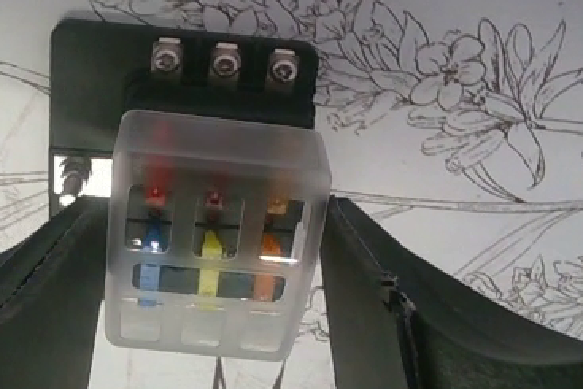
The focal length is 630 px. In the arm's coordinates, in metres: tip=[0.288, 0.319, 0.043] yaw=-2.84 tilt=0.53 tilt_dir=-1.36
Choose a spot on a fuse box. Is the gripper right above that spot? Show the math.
Fuse box: at (218, 200)
Where the gripper would land: (197, 212)
Gap right in the image ≈ 0.005 m
Gap up in the image ≈ 0.004 m
Image right, in the arm's axes = (cos(yaw), sin(yaw)) = (cos(-2.84), sin(-2.84)) = (-0.955, -0.297)
Image up, in the arm's axes = (-sin(yaw), cos(yaw)) = (0.297, -0.955)
Move = gap right × image right + gap up × image up = 0.005 × (-0.955, -0.297) + 0.004 × (0.297, -0.955) = (-0.004, -0.005) m
Goal = tip + move = (0.288, 0.319) + (-0.004, -0.005) = (0.284, 0.314) m
Length of the move = √((-0.004)² + (-0.005)²) = 0.006 m
Lined up (within 0.02 m)? 0.006 < 0.02, so yes
